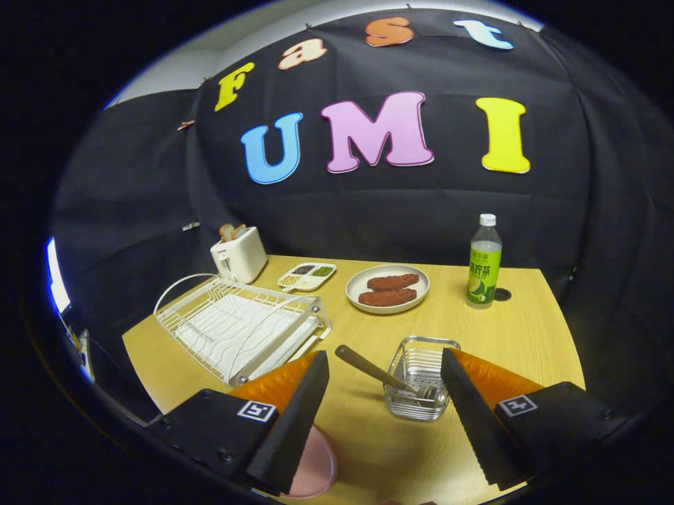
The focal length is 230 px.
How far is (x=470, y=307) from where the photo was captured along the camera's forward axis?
1.311 feet

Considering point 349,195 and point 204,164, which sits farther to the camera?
point 204,164

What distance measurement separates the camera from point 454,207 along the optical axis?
0.616 metres

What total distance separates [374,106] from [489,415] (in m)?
0.807

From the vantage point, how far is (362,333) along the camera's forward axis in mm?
403

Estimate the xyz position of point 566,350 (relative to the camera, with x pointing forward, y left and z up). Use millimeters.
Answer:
(197, -367, -189)

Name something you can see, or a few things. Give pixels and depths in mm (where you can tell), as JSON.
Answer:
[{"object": "white wire dish rack", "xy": [240, 329]}, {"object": "small wire basket", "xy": [420, 377]}, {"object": "green drink bottle", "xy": [484, 261], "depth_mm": 351}, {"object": "spoon", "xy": [380, 373], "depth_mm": 195}, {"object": "white toaster", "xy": [239, 254], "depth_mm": 680}, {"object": "pink plate", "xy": [316, 466]}]

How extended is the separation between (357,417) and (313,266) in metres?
0.542

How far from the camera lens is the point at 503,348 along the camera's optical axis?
0.270 m

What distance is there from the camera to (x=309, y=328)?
1.363 feet

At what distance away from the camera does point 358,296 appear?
1.725ft

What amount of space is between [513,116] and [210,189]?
1.317 m

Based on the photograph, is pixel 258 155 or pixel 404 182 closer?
pixel 404 182

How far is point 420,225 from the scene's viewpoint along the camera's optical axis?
0.684 meters

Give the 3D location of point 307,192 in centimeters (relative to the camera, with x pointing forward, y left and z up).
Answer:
(80.1, 11.2, 24.6)

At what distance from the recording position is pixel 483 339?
0.305m

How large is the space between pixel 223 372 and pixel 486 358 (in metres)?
0.464

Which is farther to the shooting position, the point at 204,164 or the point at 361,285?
the point at 204,164
